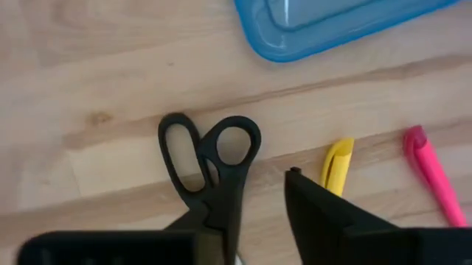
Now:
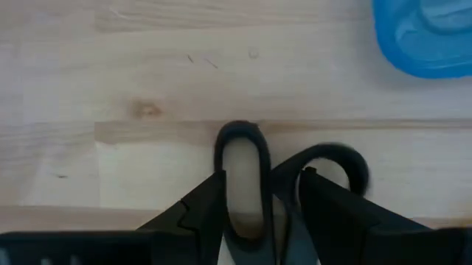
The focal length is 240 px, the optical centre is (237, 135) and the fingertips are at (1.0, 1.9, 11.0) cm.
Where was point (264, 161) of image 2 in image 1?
[194, 137]
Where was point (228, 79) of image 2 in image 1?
[156, 84]
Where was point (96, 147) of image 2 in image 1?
[68, 153]
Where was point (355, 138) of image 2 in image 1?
[248, 109]
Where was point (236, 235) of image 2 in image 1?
[187, 191]
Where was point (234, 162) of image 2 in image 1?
[174, 143]
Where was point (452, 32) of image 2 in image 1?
[291, 29]
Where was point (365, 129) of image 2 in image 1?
[253, 102]
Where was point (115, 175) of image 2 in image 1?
[88, 171]
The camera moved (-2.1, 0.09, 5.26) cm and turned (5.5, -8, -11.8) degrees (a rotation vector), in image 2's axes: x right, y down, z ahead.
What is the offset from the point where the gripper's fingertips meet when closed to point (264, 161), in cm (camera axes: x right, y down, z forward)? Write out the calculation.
In image 1: (194, 137)
Lens distortion: small
With the camera's turn undone = (194, 137) rotated by (-5.5, 8, 11.8) degrees = (226, 154)
Parallax in x = 226 - 264 = -38 px
Pixels from centre = 226 - 237 = -11 px
Depth = (focal length * move right - pixels from centre * move ahead) / parallax = (240 * (-2.1) - (-11) * 5.26) / (-38) = (-504 - (-57.86)) / (-38) = -446.14 / (-38) = 11.7 cm
Right of the camera = (x - centre x) * depth / focal length = (264 - 237) * 11.7 / 240 = 1.3 cm
Down from the camera = (y - centre y) * depth / focal length = (161 - 135) * 11.7 / 240 = 1.3 cm
From the fingertips = (right, down, depth) - fingertips = (1.3, 1.3, 11.7) - (1.0, 1.9, 11.0) = (0.3, -0.6, 0.7) cm
Between the fingers? maybe
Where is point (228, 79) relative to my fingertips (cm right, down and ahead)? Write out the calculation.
In image 1: (156, 84)
Lens distortion: small
With the camera's turn undone = (156, 84) rotated by (-5.5, 8, 11.8) degrees = (202, 98)
Parallax in x = 202 - 228 = -26 px
Pixels from centre = 202 - 237 = -35 px
Depth = (focal length * move right - pixels from centre * move ahead) / parallax = (240 * (-2.1) - (-35) * 5.26) / (-26) = (-504 - (-184.1)) / (-26) = -319.9 / (-26) = 12.3 cm
Right of the camera = (x - centre x) * depth / focal length = (228 - 237) * 12.3 / 240 = -0.5 cm
Down from the camera = (y - centre y) * depth / focal length = (79 - 135) * 12.3 / 240 = -2.9 cm
From the fingertips = (right, down, depth) - fingertips = (-0.5, -2.9, 12.3) - (1.0, 1.9, 11.0) = (-1.5, -4.8, 1.3) cm
Between the fingers? no
